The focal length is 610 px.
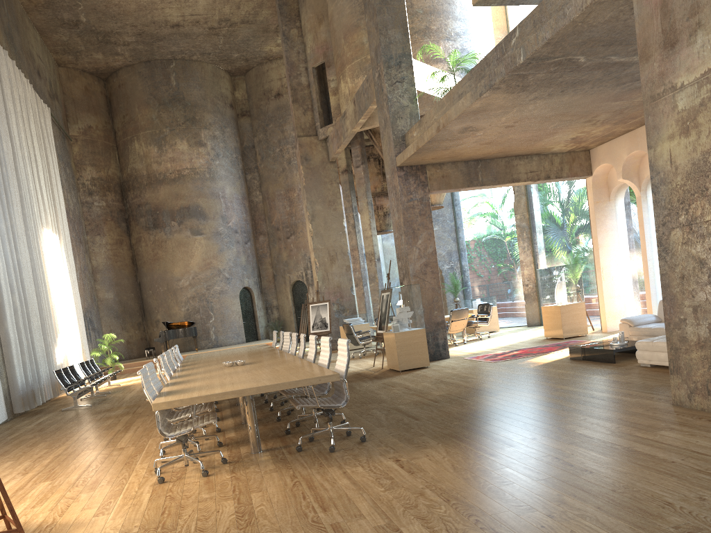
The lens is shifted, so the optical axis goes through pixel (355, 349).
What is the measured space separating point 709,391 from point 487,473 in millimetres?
2336

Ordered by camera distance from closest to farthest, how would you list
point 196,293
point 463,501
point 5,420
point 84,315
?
point 463,501
point 5,420
point 84,315
point 196,293

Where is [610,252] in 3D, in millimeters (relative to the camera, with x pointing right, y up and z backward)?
(5452, 2067, -13037)

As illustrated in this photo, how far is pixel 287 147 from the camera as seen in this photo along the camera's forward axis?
2497cm

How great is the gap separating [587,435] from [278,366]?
3.44 m

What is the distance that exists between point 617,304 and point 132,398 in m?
10.5

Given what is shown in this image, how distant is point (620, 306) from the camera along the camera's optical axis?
518 inches

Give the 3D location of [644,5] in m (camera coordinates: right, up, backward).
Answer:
(2.53, 3.01, -5.34)

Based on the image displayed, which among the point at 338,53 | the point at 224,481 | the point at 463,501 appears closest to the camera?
the point at 463,501

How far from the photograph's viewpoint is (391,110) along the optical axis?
463 inches

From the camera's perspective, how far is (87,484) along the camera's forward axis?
5766 mm

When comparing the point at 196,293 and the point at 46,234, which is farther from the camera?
the point at 196,293

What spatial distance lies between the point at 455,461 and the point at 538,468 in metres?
0.71

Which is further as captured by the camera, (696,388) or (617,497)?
(696,388)

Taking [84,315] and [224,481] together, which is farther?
[84,315]

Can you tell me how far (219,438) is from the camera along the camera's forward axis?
717 cm

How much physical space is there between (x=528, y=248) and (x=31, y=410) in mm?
13203

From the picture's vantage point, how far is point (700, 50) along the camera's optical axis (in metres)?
4.85

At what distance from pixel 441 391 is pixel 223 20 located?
18.3 m

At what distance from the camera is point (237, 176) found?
2522 cm

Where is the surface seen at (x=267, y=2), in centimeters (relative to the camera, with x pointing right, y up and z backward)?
(-290, 1146, -2017)

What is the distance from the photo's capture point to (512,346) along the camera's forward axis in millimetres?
12815

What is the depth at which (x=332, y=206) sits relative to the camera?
1858 centimetres
